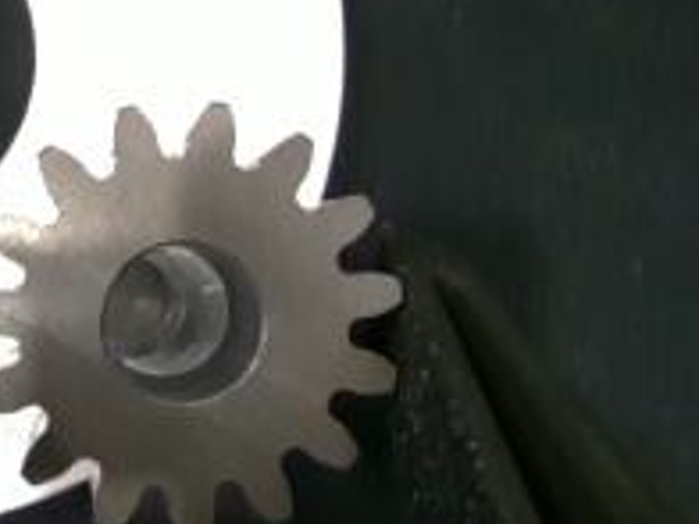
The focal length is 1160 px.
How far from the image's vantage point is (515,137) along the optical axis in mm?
176

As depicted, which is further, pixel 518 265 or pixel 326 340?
pixel 518 265

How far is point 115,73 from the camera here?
162 millimetres

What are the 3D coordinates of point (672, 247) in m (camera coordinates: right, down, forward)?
(0.044, -0.002, 0.179)

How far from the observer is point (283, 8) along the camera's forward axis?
16.5 centimetres

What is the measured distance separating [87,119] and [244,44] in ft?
0.080

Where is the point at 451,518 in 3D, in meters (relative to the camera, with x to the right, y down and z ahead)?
(0.008, 0.022, 0.102)

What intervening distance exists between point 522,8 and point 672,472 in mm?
69

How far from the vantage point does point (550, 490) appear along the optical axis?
0.322 ft

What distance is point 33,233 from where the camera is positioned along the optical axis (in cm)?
10.7

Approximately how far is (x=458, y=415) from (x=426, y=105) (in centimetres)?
8.3

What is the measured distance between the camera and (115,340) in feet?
0.376

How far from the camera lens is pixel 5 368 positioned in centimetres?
10.5

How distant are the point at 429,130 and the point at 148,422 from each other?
81 mm

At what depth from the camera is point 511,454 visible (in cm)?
10.3

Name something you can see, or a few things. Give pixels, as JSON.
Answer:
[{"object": "small silver-grey metal spur gear", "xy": [187, 329]}]

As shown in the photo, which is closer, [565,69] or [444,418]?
[444,418]
